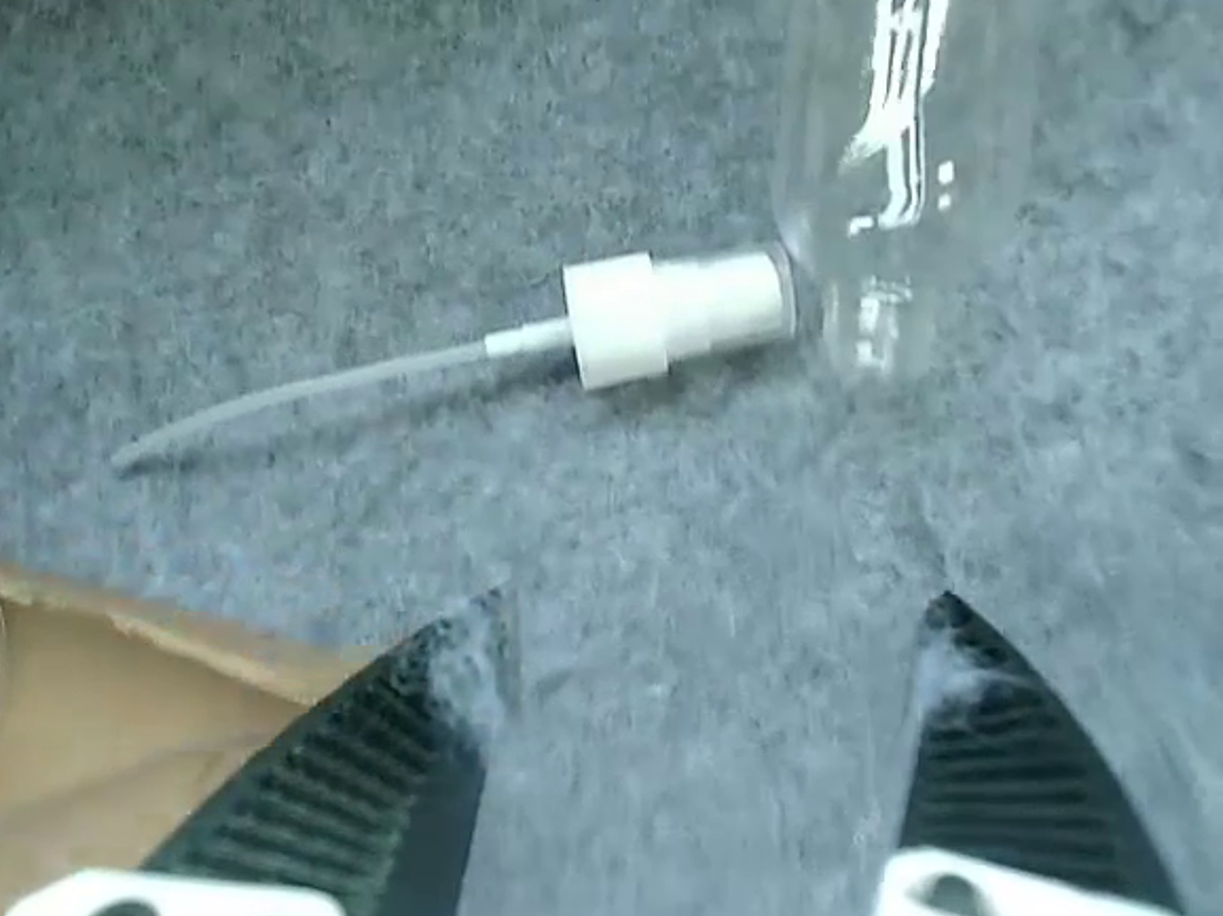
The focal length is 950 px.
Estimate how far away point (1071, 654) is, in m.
0.174
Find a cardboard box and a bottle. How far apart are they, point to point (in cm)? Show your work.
Cardboard box: at (130, 703), depth ≈ 20.6 cm
Bottle: at (906, 121), depth ≈ 18.4 cm
Gap in the image plane ≈ 19.7 cm
Depth gap = 20.6 - 18.4 = 2.2 cm
Total distance = sqrt(gap in the image plane^2 + depth gap^2) = sqrt(19.7^2 + 2.2^2) = 19.8 cm
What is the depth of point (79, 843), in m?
0.208
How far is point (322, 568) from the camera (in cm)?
20.2
